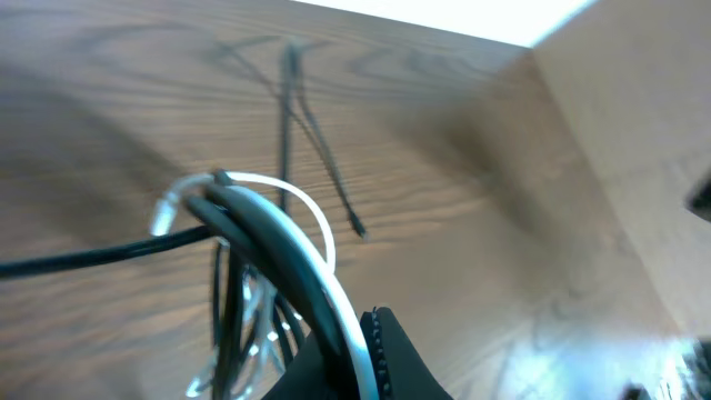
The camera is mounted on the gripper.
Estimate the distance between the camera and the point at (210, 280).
11.6 in
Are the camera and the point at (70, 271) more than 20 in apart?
no
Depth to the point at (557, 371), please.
20.5 in
